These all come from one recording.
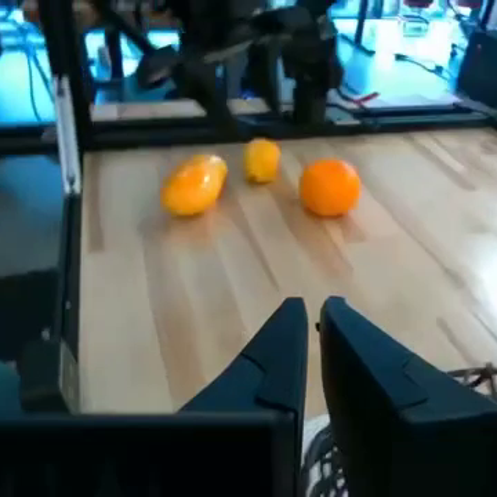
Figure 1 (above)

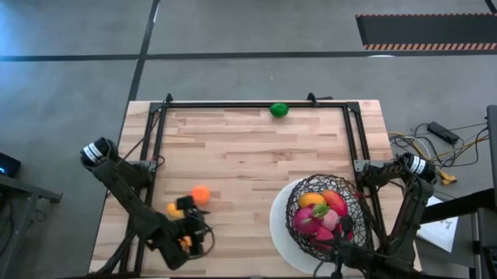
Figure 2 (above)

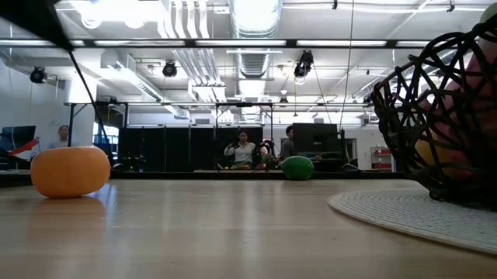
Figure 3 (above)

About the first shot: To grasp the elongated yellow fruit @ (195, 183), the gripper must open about 6.1 centimeters.
